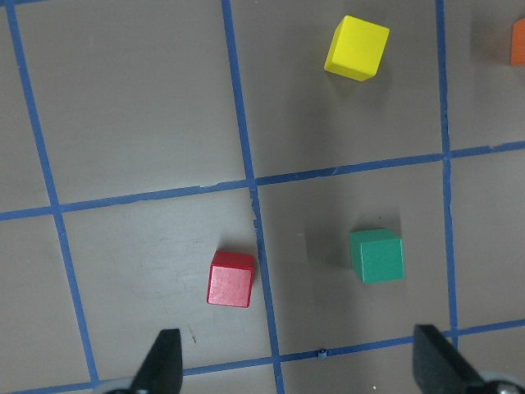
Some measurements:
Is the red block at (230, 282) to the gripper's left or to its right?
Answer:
left
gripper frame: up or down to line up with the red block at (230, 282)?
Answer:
down
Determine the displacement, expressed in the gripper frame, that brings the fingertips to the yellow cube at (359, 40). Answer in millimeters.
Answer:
83 millimeters to the right, 192 millimeters up, 254 millimeters forward
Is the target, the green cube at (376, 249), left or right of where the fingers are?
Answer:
right
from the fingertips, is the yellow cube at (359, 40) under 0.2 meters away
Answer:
no
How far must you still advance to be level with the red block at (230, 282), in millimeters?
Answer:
about 261 millimeters
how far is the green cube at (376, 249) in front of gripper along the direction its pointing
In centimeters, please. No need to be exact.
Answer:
about 27 centimeters
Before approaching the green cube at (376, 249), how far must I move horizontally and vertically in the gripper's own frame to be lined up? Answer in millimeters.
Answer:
112 millimeters to the right, 31 millimeters down
